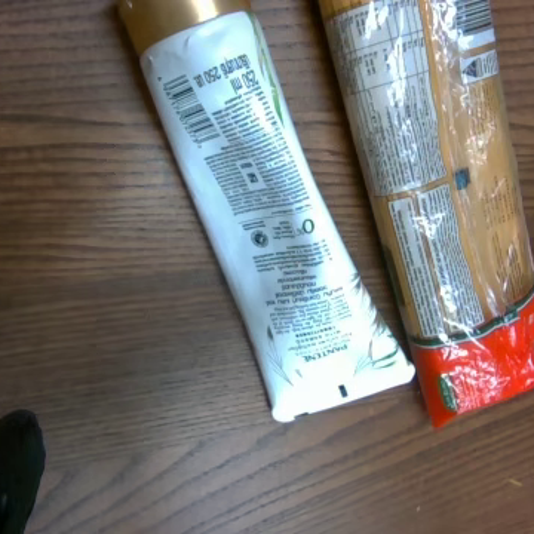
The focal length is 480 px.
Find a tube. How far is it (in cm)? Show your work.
Pixel: (327, 350)
Opposite edges: (199, 216), (311, 173)
Size in pixels = sqrt((311 - 199)^2 + (216 - 173)^2) = 120 px
True size ≈ 5.3 cm
Depth = focal length * true size / size in pixels = 480 * 5.3 / 120 = 21.2 cm
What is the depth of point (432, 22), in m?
0.204
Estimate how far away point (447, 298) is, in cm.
23.8
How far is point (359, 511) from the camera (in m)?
0.295
